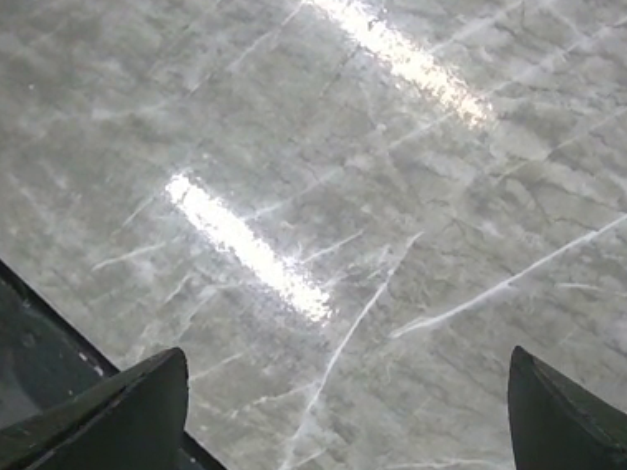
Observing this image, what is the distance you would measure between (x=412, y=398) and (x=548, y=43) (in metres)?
0.167

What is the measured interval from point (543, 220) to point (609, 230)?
28 mm

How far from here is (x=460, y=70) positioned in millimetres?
289

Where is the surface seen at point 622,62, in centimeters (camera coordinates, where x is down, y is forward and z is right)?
(-7.3, 27.1, 13.1)

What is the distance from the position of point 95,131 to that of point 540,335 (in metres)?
0.236

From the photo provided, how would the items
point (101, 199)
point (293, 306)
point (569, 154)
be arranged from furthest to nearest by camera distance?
point (101, 199), point (293, 306), point (569, 154)

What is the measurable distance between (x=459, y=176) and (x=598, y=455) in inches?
8.40

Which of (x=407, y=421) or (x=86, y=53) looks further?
(x=86, y=53)

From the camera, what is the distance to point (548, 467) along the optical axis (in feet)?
0.353

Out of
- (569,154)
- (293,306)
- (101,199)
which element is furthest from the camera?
(101,199)

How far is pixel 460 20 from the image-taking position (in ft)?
0.950

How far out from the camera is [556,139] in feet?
0.909

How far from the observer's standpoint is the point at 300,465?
30.4cm

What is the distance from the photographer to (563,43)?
277mm

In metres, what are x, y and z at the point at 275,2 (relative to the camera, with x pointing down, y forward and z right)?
(-0.107, 0.313, -0.017)

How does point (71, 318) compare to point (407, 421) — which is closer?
point (407, 421)

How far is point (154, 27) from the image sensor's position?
12.97 inches

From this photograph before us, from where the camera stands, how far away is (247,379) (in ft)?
1.024

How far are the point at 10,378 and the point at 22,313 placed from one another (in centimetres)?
3.4

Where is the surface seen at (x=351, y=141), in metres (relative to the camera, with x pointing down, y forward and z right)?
(-0.042, 0.301, 0.018)

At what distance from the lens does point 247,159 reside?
315 mm

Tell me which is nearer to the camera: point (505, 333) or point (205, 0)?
point (505, 333)
